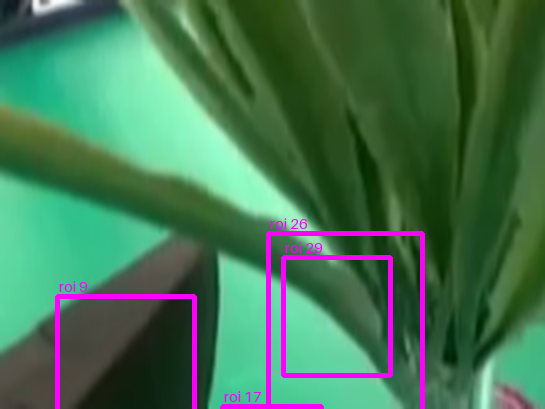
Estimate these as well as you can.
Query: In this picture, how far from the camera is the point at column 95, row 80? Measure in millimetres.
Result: 528
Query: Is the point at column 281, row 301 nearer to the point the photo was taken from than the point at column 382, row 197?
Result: nope
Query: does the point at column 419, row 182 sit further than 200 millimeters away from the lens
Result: nope
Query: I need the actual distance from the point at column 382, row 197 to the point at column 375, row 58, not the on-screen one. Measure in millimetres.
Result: 17
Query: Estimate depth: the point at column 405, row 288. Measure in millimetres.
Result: 93
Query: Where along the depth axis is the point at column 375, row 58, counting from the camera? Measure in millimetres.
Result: 77
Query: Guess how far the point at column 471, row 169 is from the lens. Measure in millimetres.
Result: 81
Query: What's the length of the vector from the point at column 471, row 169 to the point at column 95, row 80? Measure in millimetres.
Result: 474
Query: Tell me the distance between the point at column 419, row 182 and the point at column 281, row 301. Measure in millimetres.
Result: 254
